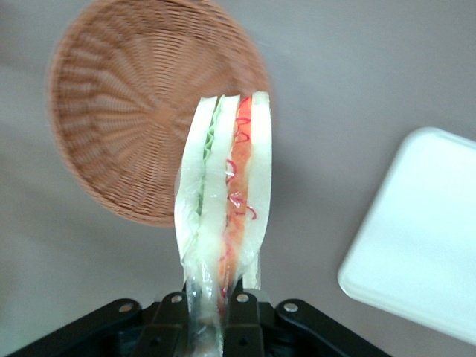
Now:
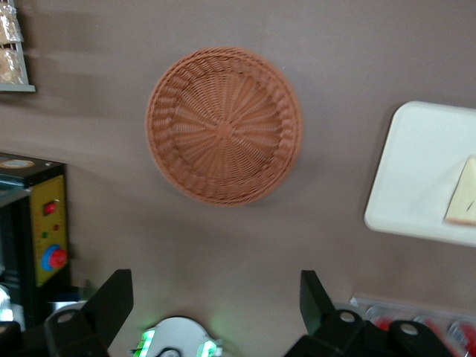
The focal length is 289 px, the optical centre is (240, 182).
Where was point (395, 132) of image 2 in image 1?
[401, 166]
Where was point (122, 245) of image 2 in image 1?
[6, 249]
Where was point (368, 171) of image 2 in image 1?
[355, 212]
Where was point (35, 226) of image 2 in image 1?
out of view
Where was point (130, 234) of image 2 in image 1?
[20, 236]
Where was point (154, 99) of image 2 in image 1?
[64, 47]
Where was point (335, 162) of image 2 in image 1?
[311, 191]
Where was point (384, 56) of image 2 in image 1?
[406, 54]
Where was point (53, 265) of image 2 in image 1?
out of view
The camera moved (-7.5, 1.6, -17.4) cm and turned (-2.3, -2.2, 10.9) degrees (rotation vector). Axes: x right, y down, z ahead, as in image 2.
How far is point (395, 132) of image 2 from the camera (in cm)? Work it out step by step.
Match in image 1: (401, 166)
Lens distortion: small
Corrected for the turn = (401, 166) rotated by (2.3, 2.2, -10.9) degrees = (409, 122)
Parallax in x = 409 − 395 = 14 px
Pixels from centre = 409 − 240 = 169 px
Depth = (focal length × move right − pixels from centre × move ahead) ÷ parallax = (289 × (-7.5) − 169 × (-17.4)) ÷ 14 = (-2167.5 − (-2940.6)) ÷ 14 = 773.1 ÷ 14 = 55.2 cm
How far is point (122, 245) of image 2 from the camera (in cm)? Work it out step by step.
Match in image 1: (6, 249)
Lens distortion: small
Corrected for the turn = (6, 249) rotated by (2.3, 2.2, -10.9) degrees = (41, 275)
Parallax in x = 41 − 122 = -81 px
Pixels from centre = 41 − 240 = -199 px
Depth = (focal length × move right − pixels from centre × move ahead) ÷ parallax = (289 × (-7.5) − (-199) × (-17.4)) ÷ (-81) = (-2167.5 − 3462.6) ÷ (-81) = -5630.1 ÷ (-81) = 69.5 cm
